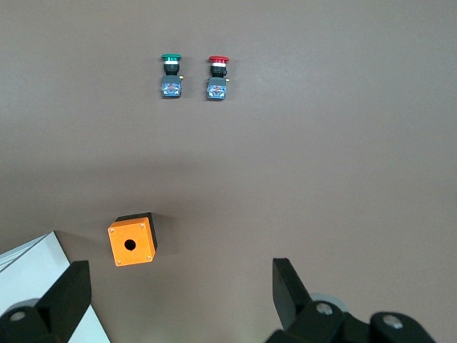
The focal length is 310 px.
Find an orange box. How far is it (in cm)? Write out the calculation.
Pixel: (131, 234)
Opposite edges: (129, 215), (136, 263)
Size in the image = sqrt((136 - 129)^2 + (263 - 215)^2) = 49 px
True size ≈ 9.5 cm
Distance = focal length * true size / size in the image = 310 * 9.5 / 49 = 60.1 cm
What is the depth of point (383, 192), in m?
0.621
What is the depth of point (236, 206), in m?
0.633
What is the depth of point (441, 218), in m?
0.624
